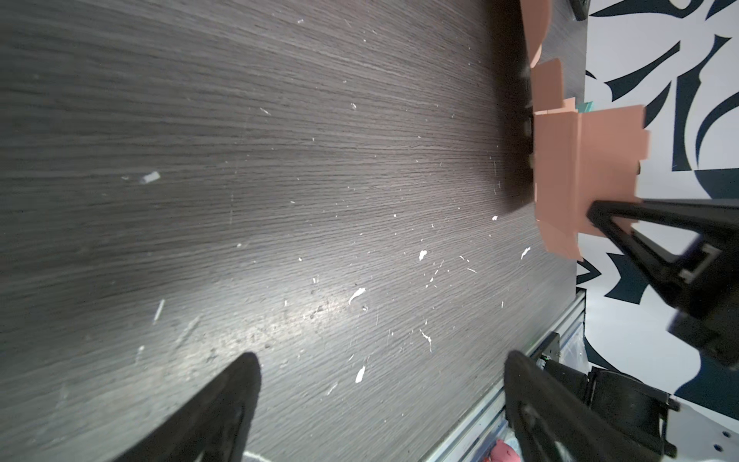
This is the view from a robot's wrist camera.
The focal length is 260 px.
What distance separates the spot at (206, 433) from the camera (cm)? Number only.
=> 7.0
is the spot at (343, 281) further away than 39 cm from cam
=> No
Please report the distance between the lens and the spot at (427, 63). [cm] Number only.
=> 22.5
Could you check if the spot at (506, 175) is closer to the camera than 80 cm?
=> Yes
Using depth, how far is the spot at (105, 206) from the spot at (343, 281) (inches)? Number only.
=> 5.0
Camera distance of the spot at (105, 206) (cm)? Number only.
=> 10.7
